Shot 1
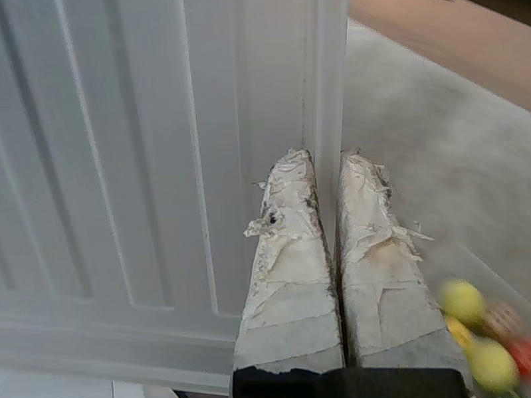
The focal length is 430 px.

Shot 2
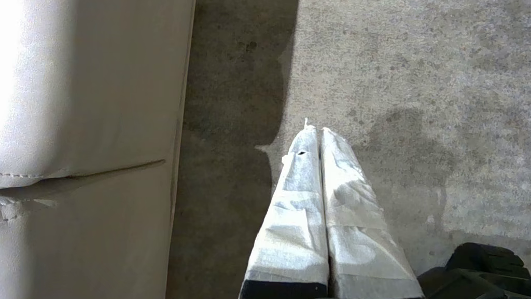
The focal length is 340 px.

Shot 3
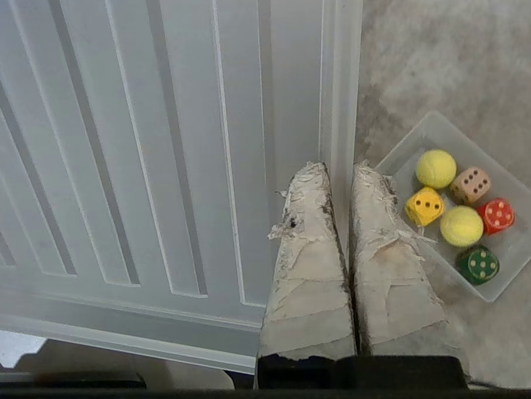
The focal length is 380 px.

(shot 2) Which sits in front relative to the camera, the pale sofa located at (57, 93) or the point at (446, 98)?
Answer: The pale sofa located at (57, 93) sits closer.
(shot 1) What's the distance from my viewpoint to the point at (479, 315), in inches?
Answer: About 27.6 inches.
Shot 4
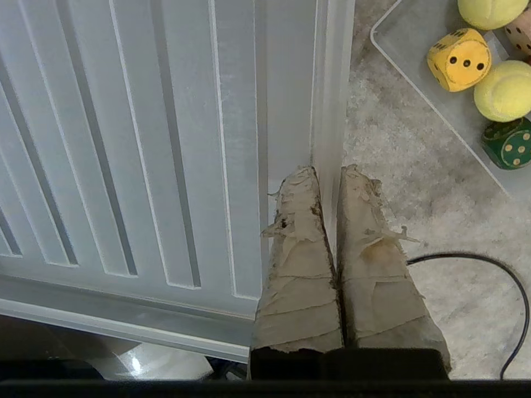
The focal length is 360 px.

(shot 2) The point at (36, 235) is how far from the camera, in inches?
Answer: The point at (36, 235) sits about 7.1 inches away.
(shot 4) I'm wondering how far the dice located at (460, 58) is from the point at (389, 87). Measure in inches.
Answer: Looks like 3.5 inches.
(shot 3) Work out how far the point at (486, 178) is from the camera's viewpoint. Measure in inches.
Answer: Its depth is about 22.2 inches.
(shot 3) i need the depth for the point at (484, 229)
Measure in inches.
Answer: Maybe 22.2 inches.
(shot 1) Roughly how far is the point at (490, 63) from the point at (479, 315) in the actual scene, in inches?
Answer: approx 25.3 inches
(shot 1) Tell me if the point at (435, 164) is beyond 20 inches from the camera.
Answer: Yes
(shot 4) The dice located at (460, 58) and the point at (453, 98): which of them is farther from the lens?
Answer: The point at (453, 98), by depth.
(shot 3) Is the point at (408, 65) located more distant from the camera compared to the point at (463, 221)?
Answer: Yes
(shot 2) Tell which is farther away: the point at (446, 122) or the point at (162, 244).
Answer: The point at (446, 122) is further.
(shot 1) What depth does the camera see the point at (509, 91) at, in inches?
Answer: Roughly 37.7 inches.
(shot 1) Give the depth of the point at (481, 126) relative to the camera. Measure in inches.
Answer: 35.8 inches, roughly.
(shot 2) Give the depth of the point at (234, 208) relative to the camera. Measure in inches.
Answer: 22.9 inches or so.
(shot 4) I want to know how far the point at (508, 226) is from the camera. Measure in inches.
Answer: Estimated at 19.2 inches.
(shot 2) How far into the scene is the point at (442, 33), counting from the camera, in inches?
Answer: Maybe 21.7 inches.
